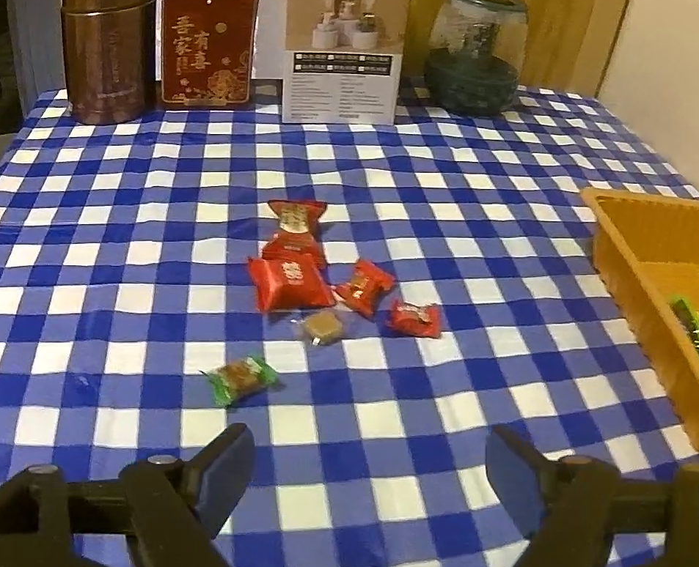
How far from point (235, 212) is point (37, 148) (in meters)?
0.265

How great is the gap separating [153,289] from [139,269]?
0.090ft

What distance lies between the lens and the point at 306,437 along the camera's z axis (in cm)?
32.2

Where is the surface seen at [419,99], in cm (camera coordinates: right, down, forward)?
(9.2, -24.7, 70.0)

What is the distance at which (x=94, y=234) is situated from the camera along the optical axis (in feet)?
1.427

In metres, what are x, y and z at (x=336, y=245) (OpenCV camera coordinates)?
(-0.011, -0.033, 0.466)

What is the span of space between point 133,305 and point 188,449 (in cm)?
13.1

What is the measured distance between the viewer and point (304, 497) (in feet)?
0.957

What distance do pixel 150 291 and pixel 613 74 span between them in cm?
78.3

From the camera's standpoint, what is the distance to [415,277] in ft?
1.454

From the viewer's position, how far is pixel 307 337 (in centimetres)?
38.2

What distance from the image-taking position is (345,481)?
0.302 meters

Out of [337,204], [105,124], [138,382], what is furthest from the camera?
[105,124]

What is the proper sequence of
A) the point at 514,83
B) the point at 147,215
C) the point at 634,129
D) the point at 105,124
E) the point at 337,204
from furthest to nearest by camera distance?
1. the point at 634,129
2. the point at 514,83
3. the point at 105,124
4. the point at 337,204
5. the point at 147,215

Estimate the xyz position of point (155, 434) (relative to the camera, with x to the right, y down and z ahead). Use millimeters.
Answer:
(-118, 90, 308)

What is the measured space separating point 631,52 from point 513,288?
22.08 inches

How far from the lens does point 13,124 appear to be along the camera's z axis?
721 millimetres

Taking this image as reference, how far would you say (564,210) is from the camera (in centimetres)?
54.4

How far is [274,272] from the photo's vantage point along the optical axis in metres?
0.387

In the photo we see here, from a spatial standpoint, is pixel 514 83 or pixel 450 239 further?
pixel 514 83

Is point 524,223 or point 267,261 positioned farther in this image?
point 524,223

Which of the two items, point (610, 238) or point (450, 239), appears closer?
point (610, 238)

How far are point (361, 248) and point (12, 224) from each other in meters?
0.320
